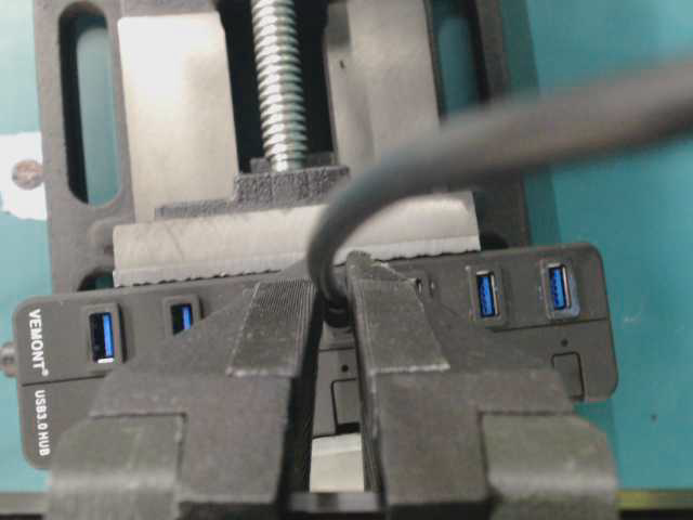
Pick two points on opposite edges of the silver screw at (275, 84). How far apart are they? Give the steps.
Actual size ≈ 1.3 cm
Edges: (258, 86), (302, 82)
Size in pixels = √((302 - 258)² + (86 - 82)²) = 44 px
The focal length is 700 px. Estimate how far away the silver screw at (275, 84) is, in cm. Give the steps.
Depth = focal length × actual size / size in pixels = 700 × 1.3 / 44 = 20.7 cm
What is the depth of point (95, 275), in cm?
22.8
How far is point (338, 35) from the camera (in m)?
0.22
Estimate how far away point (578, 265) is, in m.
0.20
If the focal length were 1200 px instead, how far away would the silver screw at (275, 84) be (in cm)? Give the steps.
Depth = focal length × actual size / size in pixels = 1200 × 1.3 / 44 = 35.5 cm
